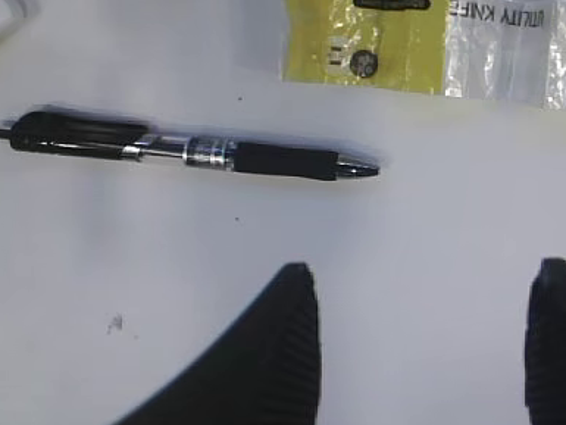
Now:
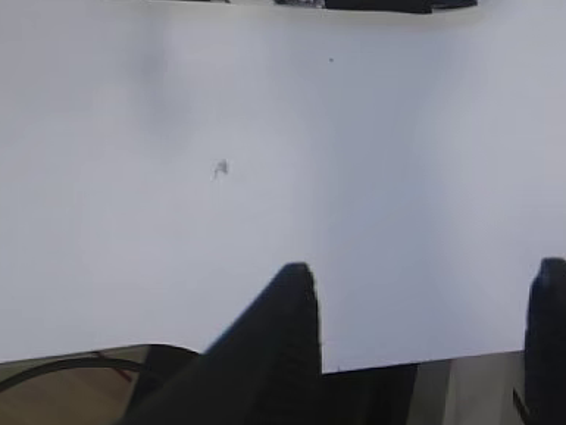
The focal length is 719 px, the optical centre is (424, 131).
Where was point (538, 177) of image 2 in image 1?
[432, 339]
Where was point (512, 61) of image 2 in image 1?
[409, 227]
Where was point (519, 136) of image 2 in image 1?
[415, 298]
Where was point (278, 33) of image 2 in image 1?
[186, 191]
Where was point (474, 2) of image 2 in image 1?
[375, 172]
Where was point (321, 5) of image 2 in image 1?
[230, 168]
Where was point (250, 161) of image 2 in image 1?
[146, 317]
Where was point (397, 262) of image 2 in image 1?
hidden
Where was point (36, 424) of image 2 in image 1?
out of view
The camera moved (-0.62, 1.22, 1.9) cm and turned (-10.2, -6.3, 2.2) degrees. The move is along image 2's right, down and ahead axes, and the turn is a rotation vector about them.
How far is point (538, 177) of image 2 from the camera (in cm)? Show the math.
Same point in image 1: (432, 339)
Lens distortion: small
With the camera's turn undone = (432, 339) rotated by (10.2, 6.3, -2.2) degrees = (515, 205)
Shift in y = 205 - 177 = 28 px
Pixels from centre = 205 - 131 = 74 px
Depth = (focal length · move down - pixels from centre · move ahead) / shift = (719 · 1.22 - 74 · 1.9) / 28 = (877.18 - 140.6) / 28 = 736.58 / 28 = 26.3 cm
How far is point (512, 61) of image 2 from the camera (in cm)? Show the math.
Same point in image 1: (409, 227)
Lens distortion: small
With the camera's turn undone = (409, 227) rotated by (10.2, 6.3, -2.2) degrees = (489, 97)
Shift in y = 97 - 61 = 36 px
Pixels from centre = 97 - 131 = -34 px
Depth = (focal length · move down - pixels from centre · move ahead) / shift = (719 · 1.22 - (-34) · 1.9) / 36 = (877.18 - (-64.6)) / 36 = 941.78 / 36 = 26.2 cm
